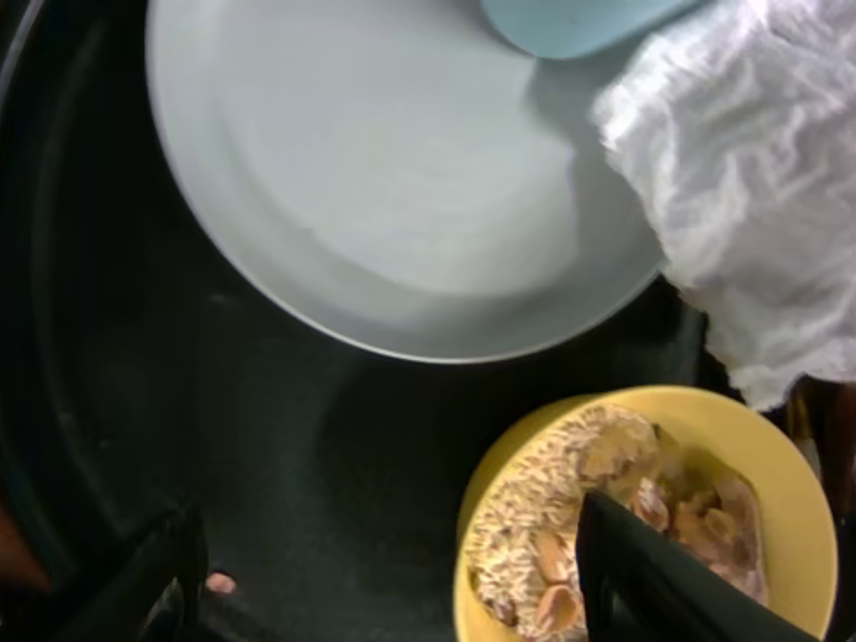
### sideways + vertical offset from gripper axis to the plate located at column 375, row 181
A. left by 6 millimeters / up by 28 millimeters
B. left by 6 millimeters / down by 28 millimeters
A

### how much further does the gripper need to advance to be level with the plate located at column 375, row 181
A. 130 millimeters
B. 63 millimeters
A

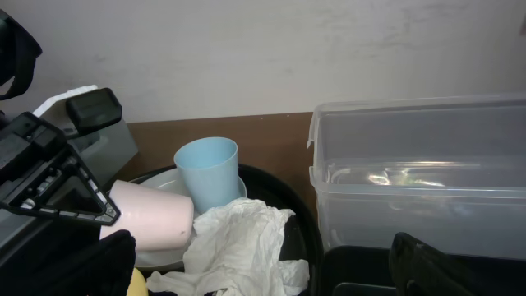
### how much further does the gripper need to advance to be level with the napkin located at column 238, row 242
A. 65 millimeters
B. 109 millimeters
B

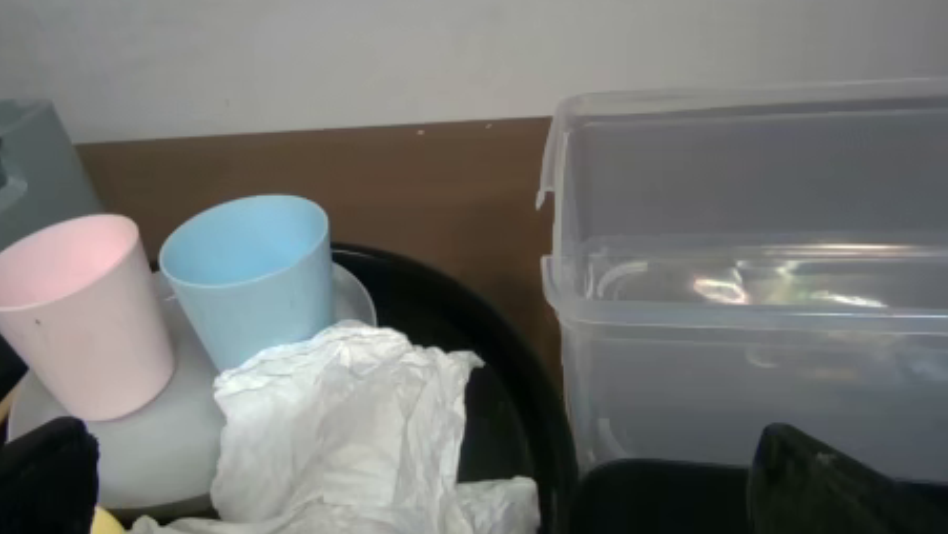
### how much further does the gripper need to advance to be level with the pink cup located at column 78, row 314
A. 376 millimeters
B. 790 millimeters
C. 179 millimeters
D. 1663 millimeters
C

